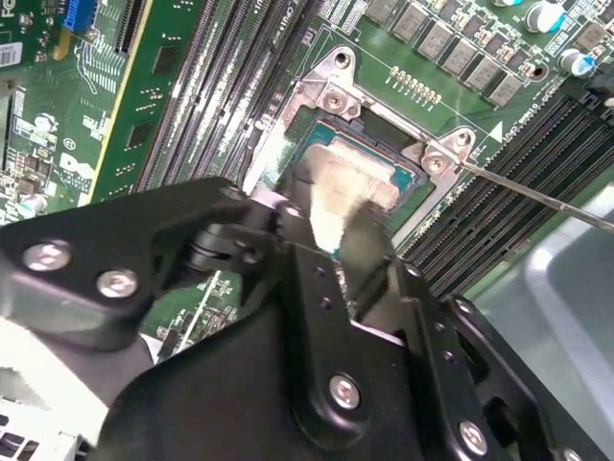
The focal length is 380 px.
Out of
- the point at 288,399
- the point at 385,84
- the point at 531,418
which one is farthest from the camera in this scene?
the point at 385,84

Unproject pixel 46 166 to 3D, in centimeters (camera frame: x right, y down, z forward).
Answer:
(-11.5, -2.8, 16.8)

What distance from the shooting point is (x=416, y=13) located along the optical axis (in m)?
0.119

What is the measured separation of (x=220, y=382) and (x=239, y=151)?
11.2 cm

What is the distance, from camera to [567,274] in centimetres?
15.8

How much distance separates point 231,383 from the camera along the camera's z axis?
0.201 ft

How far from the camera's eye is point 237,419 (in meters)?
0.057

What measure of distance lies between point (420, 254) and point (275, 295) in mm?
109

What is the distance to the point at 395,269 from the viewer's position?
121 millimetres

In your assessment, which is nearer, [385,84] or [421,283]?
[421,283]

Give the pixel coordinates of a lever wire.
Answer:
[537, 195]

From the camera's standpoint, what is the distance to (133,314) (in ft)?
0.203

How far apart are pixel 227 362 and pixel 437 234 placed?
0.131 metres

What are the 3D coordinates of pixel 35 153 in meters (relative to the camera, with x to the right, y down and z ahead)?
(-0.119, -0.033, 0.166)

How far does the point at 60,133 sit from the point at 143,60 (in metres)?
0.073

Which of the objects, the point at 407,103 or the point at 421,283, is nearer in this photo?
the point at 421,283

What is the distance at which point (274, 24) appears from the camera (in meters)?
0.130

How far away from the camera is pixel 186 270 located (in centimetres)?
9.9
